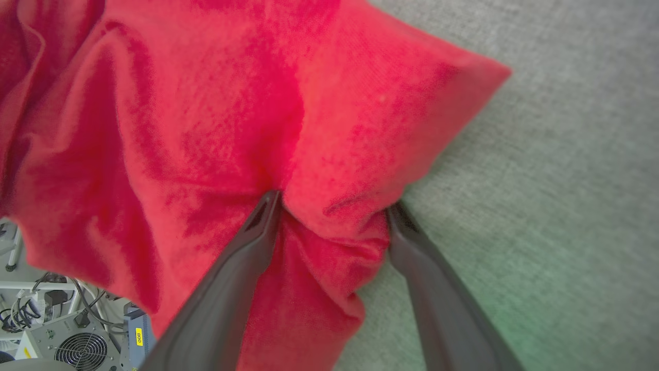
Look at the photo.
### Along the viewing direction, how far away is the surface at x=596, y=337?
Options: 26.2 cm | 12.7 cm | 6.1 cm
6.1 cm

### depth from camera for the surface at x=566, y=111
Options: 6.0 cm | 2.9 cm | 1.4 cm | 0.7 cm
6.0 cm

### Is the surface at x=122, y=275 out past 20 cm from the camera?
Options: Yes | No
No

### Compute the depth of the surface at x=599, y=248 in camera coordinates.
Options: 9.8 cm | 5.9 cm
5.9 cm

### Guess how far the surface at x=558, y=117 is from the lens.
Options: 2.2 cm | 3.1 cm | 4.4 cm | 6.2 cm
6.2 cm

